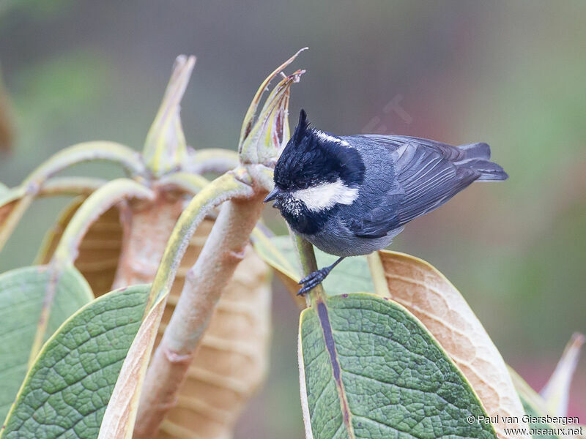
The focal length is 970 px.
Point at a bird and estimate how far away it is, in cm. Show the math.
Location: (368, 186)
Endpoints: (264, 201), (499, 166)
Size in the image = sqrt((499 - 264)^2 + (201 - 166)^2) = 238 px
Real size: about 10.3 cm
Distance from the camera = focal length * real size / size in the image = 970 * 10.3 / 238 = 42.0 cm
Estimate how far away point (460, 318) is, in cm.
34.3
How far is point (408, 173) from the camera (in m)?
0.432
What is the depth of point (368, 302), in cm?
32.8
